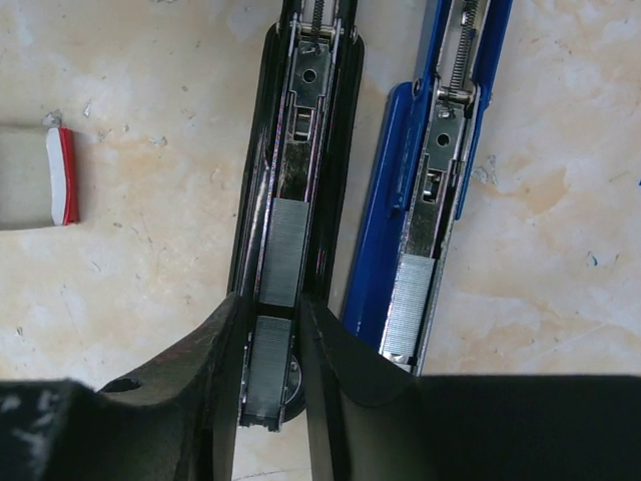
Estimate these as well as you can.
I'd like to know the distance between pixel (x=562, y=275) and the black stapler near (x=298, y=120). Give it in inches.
4.9 in
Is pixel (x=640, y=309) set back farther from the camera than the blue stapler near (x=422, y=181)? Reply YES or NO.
YES
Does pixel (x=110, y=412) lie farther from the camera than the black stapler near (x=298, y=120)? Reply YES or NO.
NO
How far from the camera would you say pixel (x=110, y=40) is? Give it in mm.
161 mm
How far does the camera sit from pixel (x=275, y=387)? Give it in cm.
14.3 cm
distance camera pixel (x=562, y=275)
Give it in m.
0.182 m
